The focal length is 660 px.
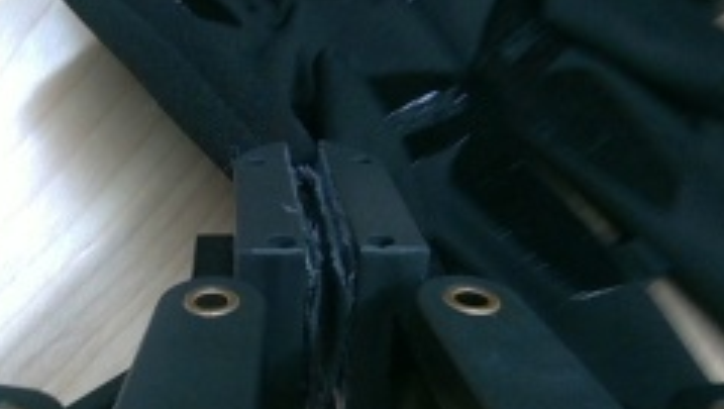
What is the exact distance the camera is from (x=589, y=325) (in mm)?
159

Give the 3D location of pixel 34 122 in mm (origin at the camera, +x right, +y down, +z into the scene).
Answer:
(-72, -18, 137)

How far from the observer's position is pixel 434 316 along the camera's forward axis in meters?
0.075

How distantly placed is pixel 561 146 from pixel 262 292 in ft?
0.401

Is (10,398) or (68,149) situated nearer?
(10,398)

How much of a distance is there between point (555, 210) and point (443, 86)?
0.139 ft

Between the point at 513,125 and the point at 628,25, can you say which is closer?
the point at 513,125

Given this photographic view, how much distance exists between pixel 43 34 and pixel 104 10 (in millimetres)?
33

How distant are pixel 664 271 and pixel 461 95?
69 millimetres

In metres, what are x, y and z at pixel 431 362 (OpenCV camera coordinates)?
(0.007, 0.017, 0.072)

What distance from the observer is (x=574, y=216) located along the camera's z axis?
0.177 meters

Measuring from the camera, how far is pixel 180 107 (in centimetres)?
12.5

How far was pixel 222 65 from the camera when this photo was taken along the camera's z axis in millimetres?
136

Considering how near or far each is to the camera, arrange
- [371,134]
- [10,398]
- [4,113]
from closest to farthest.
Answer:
[10,398] < [4,113] < [371,134]

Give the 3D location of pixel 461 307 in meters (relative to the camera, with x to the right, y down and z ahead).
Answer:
(0.011, 0.012, 0.077)

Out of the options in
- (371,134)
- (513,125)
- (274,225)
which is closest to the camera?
(274,225)

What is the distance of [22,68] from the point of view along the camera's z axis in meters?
0.141

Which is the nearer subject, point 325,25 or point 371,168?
point 371,168

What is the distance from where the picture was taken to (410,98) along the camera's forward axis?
0.568 ft

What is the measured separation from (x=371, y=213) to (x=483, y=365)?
32 millimetres

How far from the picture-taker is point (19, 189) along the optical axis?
129 millimetres

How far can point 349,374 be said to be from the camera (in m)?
0.089
